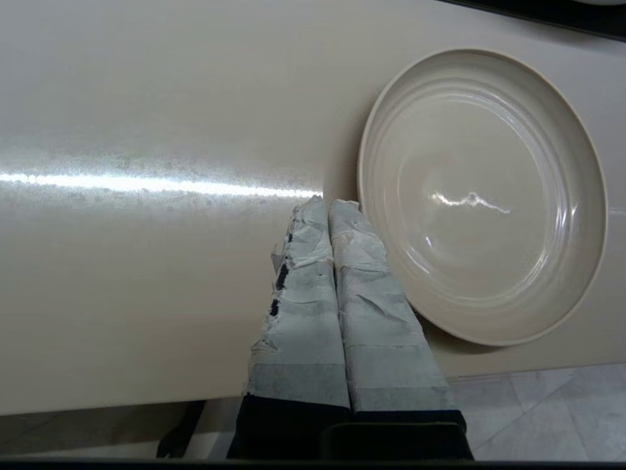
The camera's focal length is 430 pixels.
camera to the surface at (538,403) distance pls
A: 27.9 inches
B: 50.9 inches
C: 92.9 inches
B

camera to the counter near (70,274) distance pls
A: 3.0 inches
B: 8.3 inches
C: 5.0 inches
B

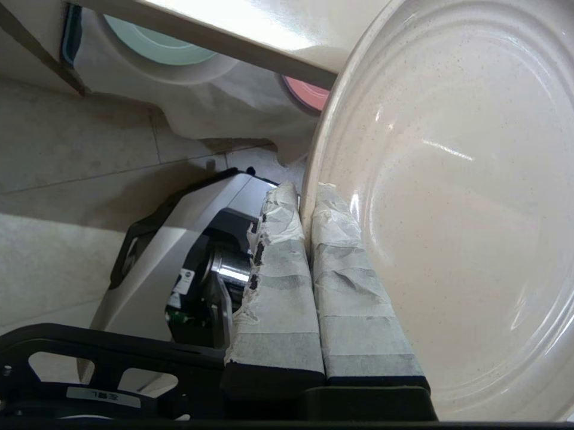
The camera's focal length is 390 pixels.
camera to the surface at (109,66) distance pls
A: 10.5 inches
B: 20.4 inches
B

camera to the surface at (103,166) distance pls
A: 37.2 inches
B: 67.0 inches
A

